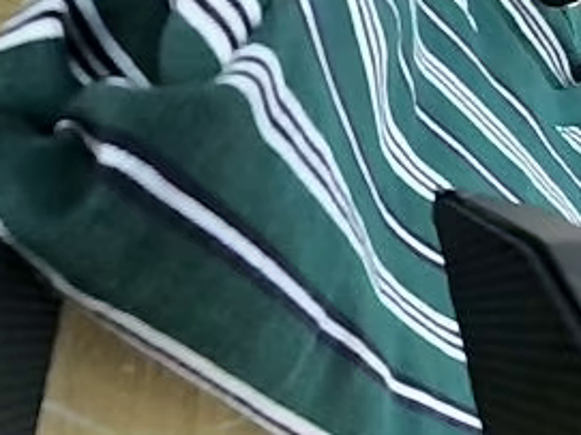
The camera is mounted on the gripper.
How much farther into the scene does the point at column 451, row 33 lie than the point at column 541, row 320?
14.4 cm

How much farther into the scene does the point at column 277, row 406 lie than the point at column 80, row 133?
3.8 cm

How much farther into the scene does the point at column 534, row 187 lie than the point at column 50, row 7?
14.4 cm

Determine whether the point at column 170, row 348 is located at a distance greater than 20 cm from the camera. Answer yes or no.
no

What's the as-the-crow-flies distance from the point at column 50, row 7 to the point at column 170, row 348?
5.4 cm

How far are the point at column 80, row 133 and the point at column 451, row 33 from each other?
16.7 cm

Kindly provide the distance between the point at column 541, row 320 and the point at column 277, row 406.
5.5 cm

